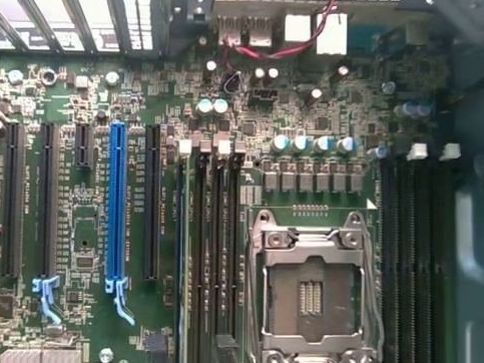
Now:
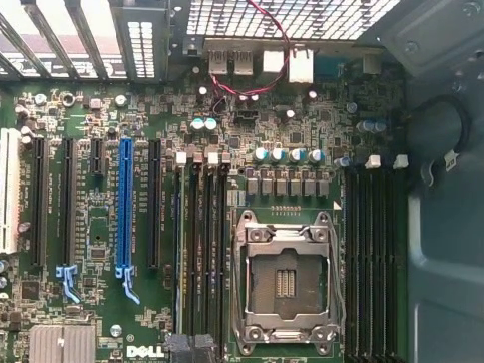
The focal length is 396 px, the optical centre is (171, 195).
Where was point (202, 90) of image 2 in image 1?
[211, 65]
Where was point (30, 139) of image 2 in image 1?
[2, 124]
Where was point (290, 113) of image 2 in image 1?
[316, 93]
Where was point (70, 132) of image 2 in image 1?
[51, 116]
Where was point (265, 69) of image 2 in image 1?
[287, 38]
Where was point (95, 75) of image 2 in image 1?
[81, 48]
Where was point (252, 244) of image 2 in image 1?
[270, 251]
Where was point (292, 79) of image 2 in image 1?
[320, 50]
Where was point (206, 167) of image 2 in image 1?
[216, 158]
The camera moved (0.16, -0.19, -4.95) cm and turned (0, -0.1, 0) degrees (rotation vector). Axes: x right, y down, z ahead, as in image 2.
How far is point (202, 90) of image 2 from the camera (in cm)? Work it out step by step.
In image 1: (211, 65)
Lens distortion: small
Corrected for the turn = (211, 65) rotated by (0, 0.1, 0) degrees = (212, 65)
Parallax in y = 65 − 90 = -25 px
Pixels from centre = 65 − 195 = -130 px
Depth = (focal length × move down − pixels from centre × move ahead) ÷ parallax = (396 × (-0.19) − (-130) × (-4.95)) ÷ (-25) = (-75.24 − 643.5) ÷ (-25) = -718.74 ÷ (-25) = 28.7 cm
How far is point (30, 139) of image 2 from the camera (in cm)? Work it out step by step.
In image 1: (2, 124)
Lens distortion: small
Corrected for the turn = (2, 124) rotated by (0, 0.1, 0) degrees = (3, 124)
Parallax in x = 3 − 30 = -27 px
Pixels from centre = 3 − 171 = -168 px
Depth = (focal length × move right − pixels from centre × move ahead) ÷ parallax = (396 × 0.16 − (-168) × (-4.95)) ÷ (-27) = (63.36 − 831.6) ÷ (-27) = -768.24 ÷ (-27) = 28.5 cm
